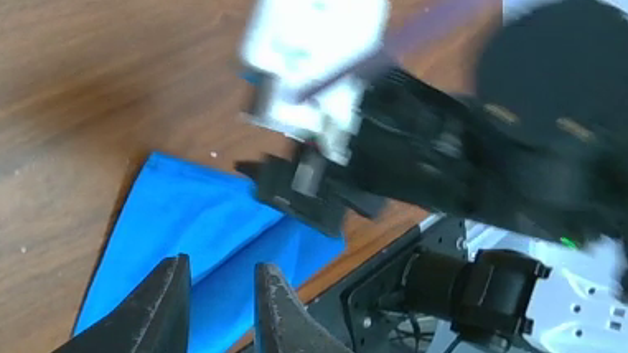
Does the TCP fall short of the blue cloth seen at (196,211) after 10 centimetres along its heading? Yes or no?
Yes.
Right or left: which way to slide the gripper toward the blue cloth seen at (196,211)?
left
